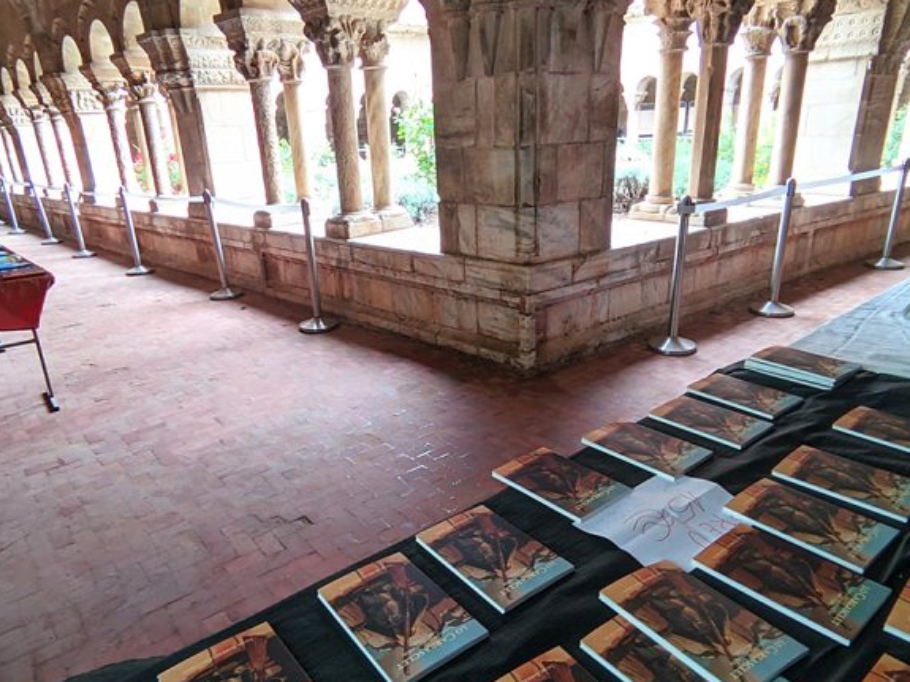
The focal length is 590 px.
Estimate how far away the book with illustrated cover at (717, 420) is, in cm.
165.6
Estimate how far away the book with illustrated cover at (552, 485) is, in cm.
144.0
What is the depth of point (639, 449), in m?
1.559
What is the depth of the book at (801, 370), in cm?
195.7
